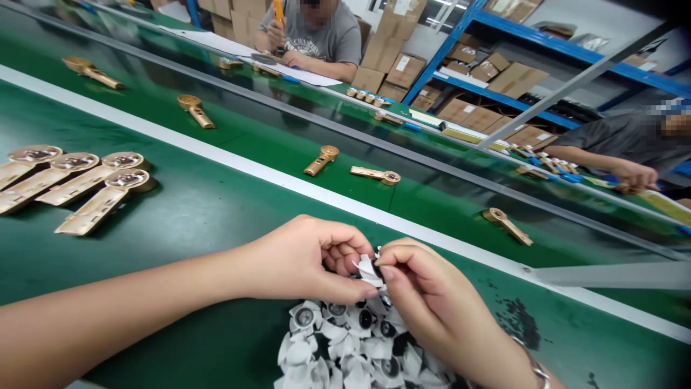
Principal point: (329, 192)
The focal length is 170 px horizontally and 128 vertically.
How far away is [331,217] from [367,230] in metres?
0.069

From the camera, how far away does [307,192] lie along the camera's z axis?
0.311 m

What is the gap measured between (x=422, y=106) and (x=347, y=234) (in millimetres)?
2574

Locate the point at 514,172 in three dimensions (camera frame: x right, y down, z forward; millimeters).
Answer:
(804, -116, 729)

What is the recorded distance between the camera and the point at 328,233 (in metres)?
0.144

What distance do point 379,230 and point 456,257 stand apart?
154 millimetres

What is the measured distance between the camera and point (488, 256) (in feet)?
1.045

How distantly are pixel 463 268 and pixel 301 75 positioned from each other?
3.744ft

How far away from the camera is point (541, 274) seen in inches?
12.78

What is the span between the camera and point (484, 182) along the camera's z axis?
0.531 m

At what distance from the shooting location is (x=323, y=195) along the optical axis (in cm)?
31.1

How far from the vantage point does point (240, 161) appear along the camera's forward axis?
1.029 ft

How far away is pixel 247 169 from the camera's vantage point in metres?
0.305

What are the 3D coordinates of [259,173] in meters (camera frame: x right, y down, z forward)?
(-0.131, -0.046, 0.306)

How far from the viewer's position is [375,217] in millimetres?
309

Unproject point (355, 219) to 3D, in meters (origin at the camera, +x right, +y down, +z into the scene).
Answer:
(0.044, 0.063, 0.298)
